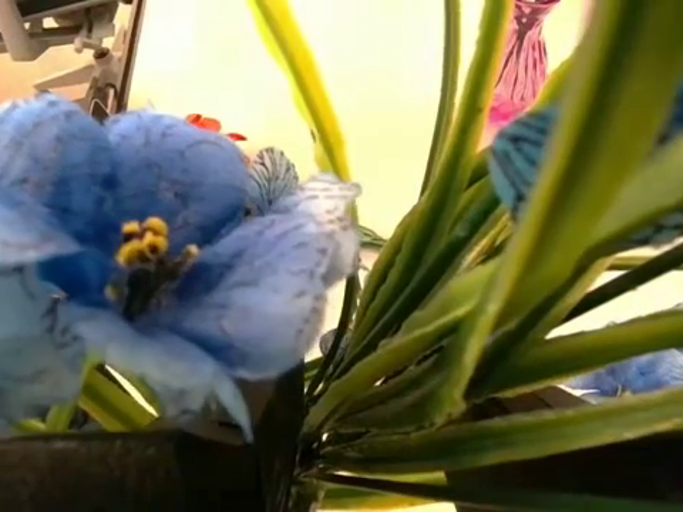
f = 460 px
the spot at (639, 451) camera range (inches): 1.9
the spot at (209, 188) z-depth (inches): 3.2
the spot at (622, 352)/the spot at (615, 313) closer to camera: spot at (622, 352)
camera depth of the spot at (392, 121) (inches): 16.3
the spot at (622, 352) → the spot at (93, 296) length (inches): 3.4
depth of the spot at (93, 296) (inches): 2.8
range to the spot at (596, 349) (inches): 3.1
